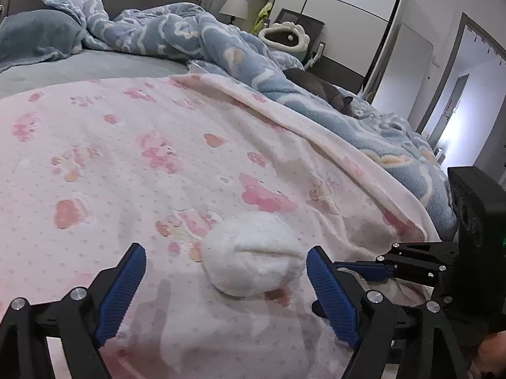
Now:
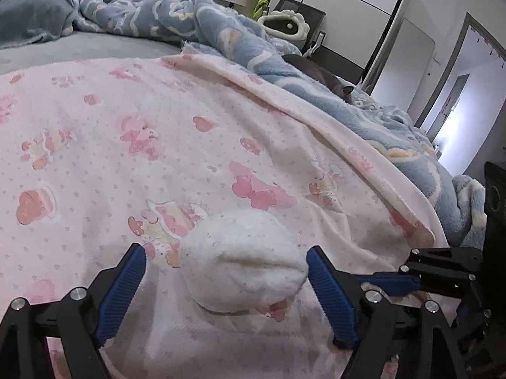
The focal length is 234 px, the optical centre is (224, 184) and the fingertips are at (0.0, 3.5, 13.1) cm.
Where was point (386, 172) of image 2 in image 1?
[378, 177]
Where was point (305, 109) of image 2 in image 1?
[305, 124]
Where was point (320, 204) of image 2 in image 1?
[319, 208]
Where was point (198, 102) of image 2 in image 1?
[208, 120]
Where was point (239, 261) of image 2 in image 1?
[251, 250]
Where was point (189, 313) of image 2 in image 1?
[210, 298]
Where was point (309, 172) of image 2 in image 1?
[309, 180]
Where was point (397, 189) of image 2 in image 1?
[389, 192]
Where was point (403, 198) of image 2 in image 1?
[394, 200]
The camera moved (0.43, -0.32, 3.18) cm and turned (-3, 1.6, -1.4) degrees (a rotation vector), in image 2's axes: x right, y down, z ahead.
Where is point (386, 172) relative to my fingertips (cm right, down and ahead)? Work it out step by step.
Match in image 1: (378, 177)
Lens distortion: too large to triangulate
Estimated depth ≈ 19.8 cm
Right of the camera ≈ 16.6 cm
Down from the camera ≈ -1.3 cm
From the fingertips = (right, down, depth) - fingertips = (16.6, -1.3, 19.8) - (0.0, 3.5, 13.1) = (16.6, -4.8, 6.7) cm
If I closed now, would that point be between the fingertips? no
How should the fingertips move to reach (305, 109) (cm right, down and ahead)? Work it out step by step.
Match in image 1: (305, 124)
Lens distortion: small
Corrected for the turn = (305, 124) rotated by (3, -1.6, 1.4) degrees = (300, 113)
Disparity in x = 300 - 305 = -5 px, too small to triangulate
Estimated depth ≈ 24.9 cm
Right of the camera ≈ 9.4 cm
Down from the camera ≈ -8.7 cm
From the fingertips = (right, down, depth) - fingertips = (9.4, -8.7, 24.9) - (0.0, 3.5, 13.1) = (9.4, -12.2, 11.8) cm
If I closed now, would that point be between the fingertips? no
